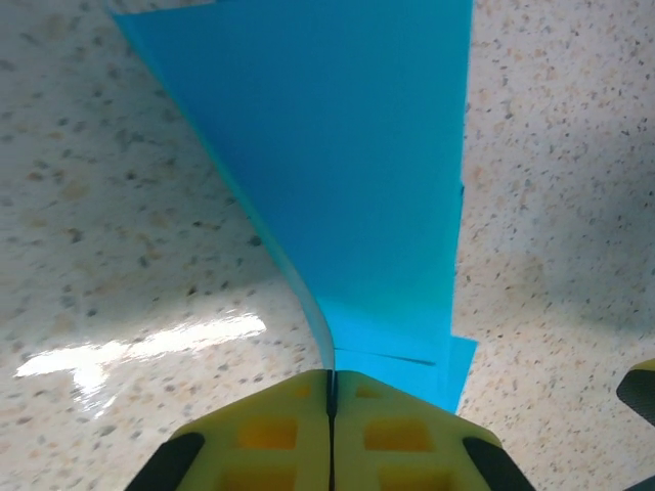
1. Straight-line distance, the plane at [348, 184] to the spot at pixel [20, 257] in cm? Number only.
8.9
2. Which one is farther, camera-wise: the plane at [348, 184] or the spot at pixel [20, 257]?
plane at [348, 184]
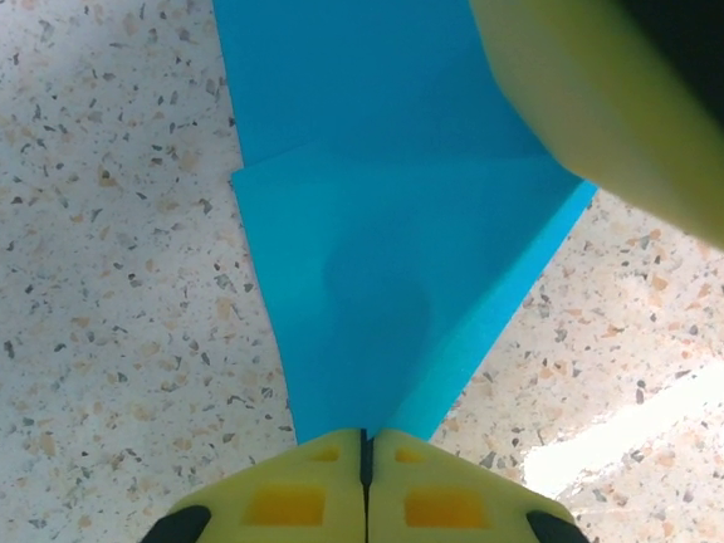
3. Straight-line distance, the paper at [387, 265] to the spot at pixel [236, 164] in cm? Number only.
4.2
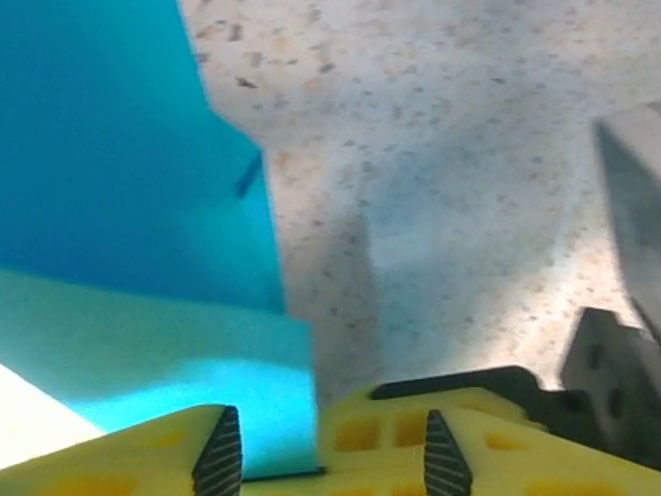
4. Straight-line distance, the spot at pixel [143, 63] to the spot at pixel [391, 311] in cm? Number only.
10.1
